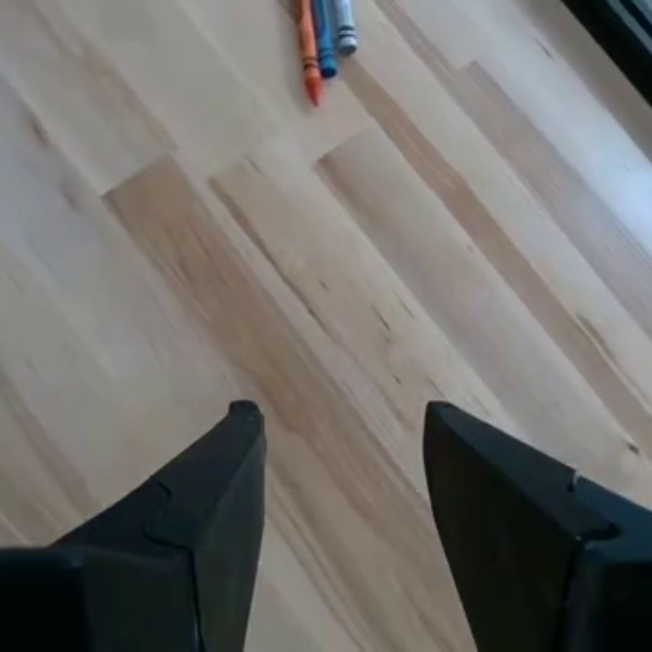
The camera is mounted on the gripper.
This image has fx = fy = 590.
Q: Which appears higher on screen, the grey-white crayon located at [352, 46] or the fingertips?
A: the grey-white crayon located at [352, 46]
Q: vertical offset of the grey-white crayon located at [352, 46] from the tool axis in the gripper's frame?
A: 8.4 cm up
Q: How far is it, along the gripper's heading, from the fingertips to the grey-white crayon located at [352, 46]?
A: 23.2 cm
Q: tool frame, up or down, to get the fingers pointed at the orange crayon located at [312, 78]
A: up
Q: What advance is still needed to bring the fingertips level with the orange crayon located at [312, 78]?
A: 21.8 cm
